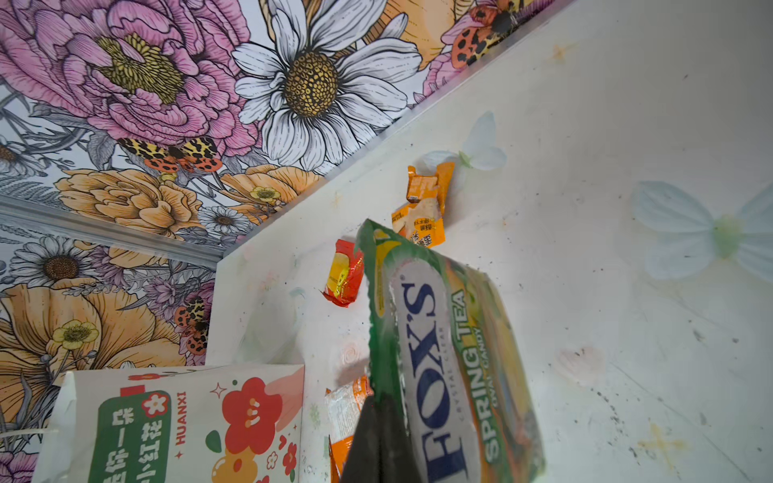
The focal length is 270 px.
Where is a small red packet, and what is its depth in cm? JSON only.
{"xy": [344, 279], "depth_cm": 41.4}
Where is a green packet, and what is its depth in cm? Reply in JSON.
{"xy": [447, 366], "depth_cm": 10.1}
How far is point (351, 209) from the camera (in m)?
0.485
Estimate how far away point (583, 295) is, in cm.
24.9
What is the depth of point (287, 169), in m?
0.570
